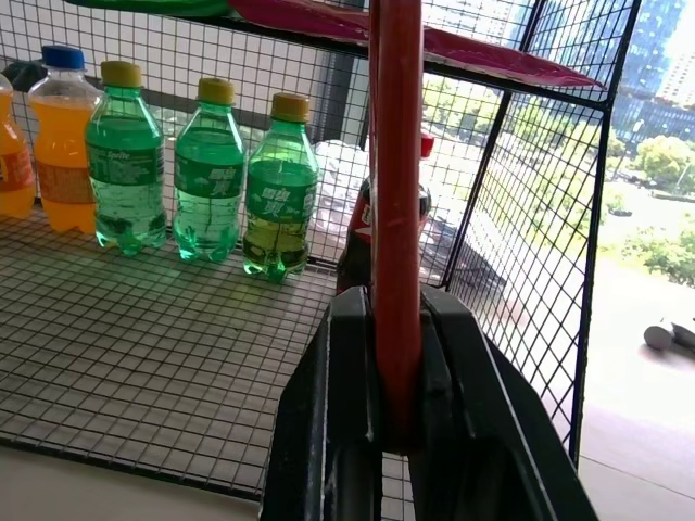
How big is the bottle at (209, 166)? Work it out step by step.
True size ≈ 14.8 cm
Edges: (206, 256), (212, 78)
Size in the image = √((212 − 206)² + (256 − 78)²) = 178 px
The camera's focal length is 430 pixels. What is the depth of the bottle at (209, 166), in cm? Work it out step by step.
Depth = focal length × true size / size in the image = 430 × 14.8 / 178 = 35.8 cm
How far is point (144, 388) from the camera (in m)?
0.253
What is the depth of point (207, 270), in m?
0.378
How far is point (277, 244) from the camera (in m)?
0.360
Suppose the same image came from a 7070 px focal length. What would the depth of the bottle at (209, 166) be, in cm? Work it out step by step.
Depth = focal length × true size / size in the image = 7070 × 14.8 / 178 = 587.8 cm
